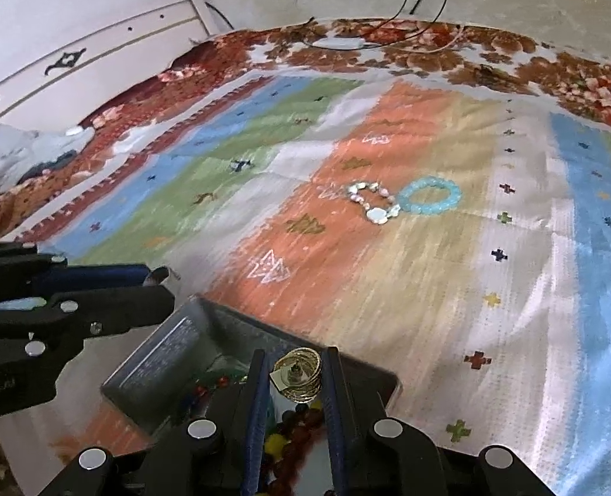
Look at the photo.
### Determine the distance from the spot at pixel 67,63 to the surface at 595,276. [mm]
1213

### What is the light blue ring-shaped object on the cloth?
It is a light blue beaded bracelet.

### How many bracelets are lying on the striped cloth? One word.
Two

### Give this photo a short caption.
Gripper holding jewelry over a box

